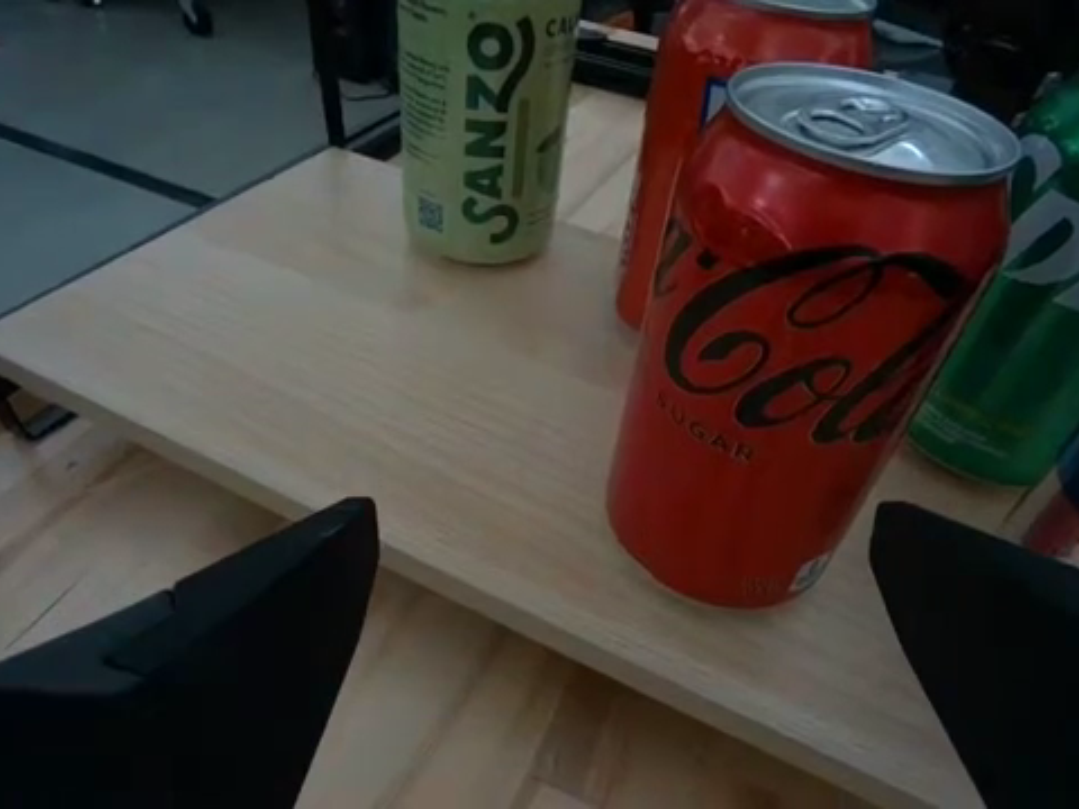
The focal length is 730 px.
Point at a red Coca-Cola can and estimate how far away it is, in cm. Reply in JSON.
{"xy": [787, 338], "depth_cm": 13.4}
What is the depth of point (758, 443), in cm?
15.0
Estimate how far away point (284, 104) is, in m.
2.537
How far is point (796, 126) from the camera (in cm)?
13.2
